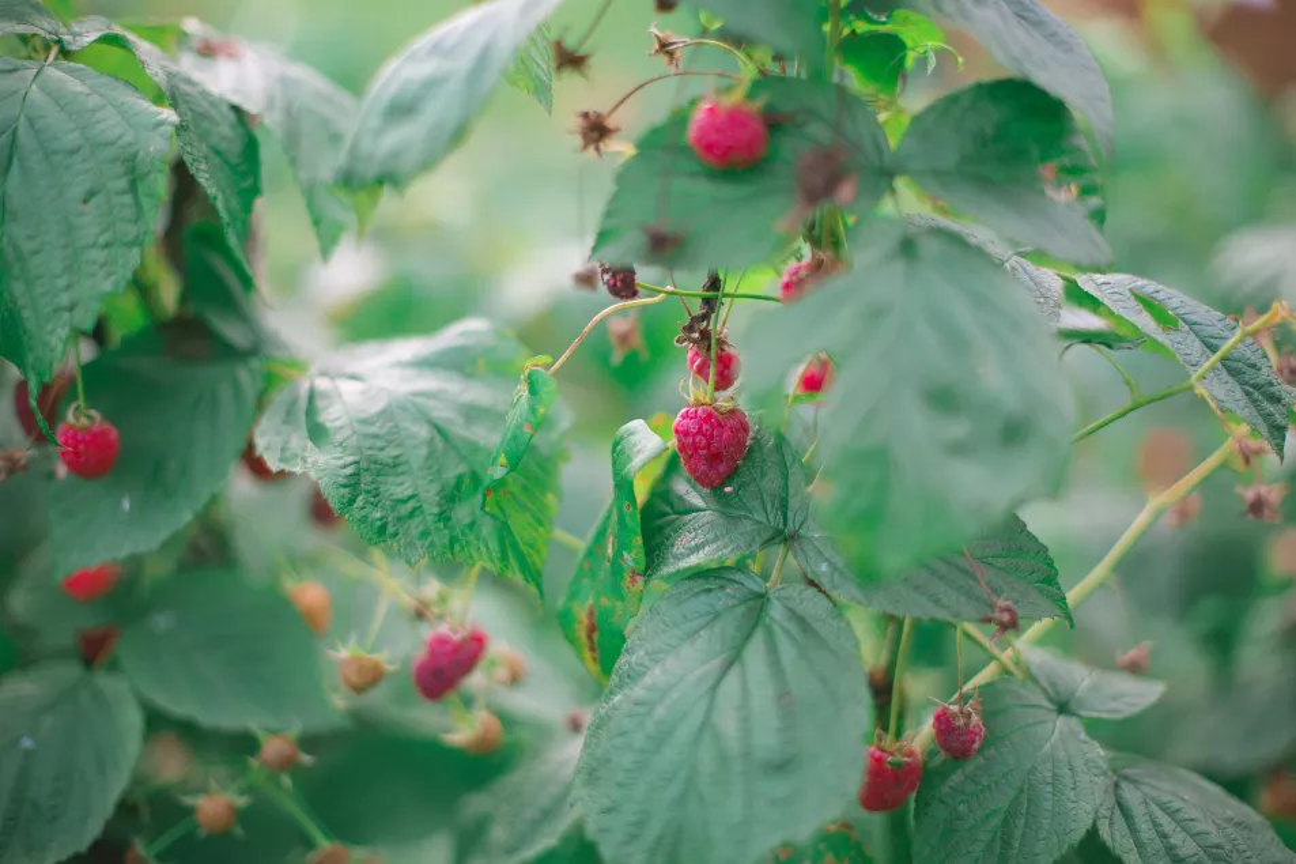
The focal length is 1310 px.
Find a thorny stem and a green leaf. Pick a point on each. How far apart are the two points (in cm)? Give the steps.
Thorny stem: at (1106, 563), depth ≈ 34.5 cm
Green leaf: at (922, 395), depth ≈ 23.3 cm
Difference across the image ≈ 8.3 cm
Depth difference = 34.5 - 23.3 = 11.2 cm
Straight-line distance = √(difference across the image² + depth difference²) = √(8.3² + 11.2²) = 13.9 cm
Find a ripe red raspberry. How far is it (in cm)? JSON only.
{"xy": [710, 442], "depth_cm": 29.2}
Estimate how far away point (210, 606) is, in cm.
42.1
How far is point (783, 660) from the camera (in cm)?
27.5
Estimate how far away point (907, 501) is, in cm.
22.6
